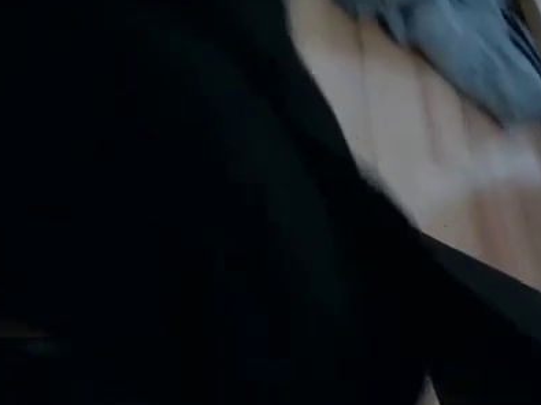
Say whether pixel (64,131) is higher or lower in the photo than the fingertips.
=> Higher.
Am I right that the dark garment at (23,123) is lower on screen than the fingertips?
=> No.
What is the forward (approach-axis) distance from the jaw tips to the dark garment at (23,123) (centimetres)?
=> Roughly 3.2 cm.
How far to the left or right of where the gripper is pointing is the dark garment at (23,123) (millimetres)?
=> 84 mm to the left.
